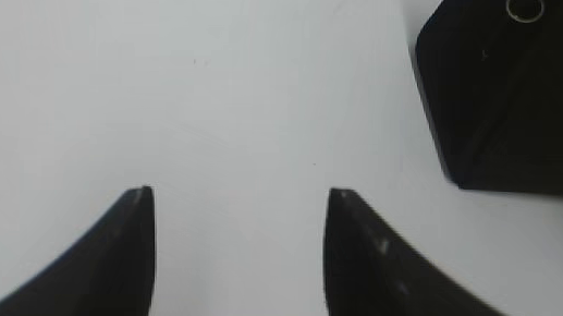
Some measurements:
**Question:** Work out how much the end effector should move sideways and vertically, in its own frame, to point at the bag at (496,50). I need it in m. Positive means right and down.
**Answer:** [0.180, 0.039]

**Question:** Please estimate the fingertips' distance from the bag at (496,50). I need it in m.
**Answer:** 0.315

